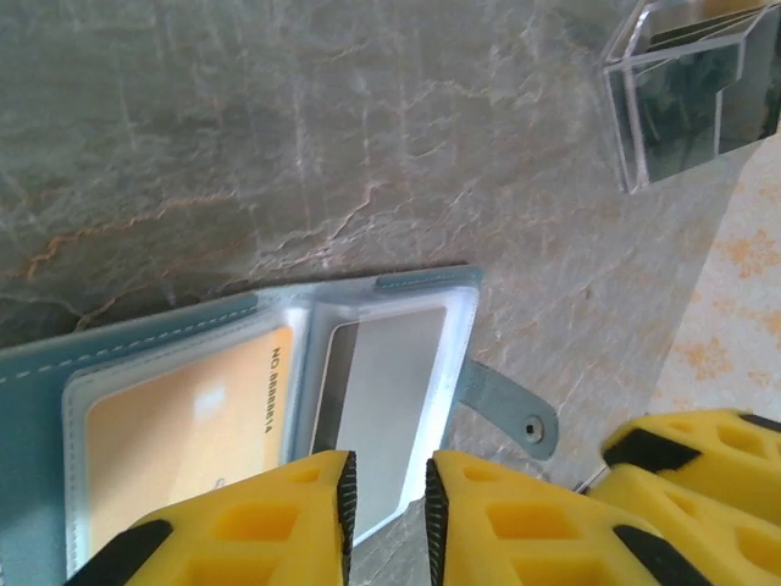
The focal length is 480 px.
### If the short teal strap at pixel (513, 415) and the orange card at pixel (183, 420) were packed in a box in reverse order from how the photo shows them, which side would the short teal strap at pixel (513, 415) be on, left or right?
Left.

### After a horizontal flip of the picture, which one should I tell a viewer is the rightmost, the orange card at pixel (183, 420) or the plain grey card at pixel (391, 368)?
The orange card.

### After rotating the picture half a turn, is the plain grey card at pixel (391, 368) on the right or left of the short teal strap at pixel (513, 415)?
Right.

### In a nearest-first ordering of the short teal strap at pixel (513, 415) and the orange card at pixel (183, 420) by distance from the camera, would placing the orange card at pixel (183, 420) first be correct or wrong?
Correct.

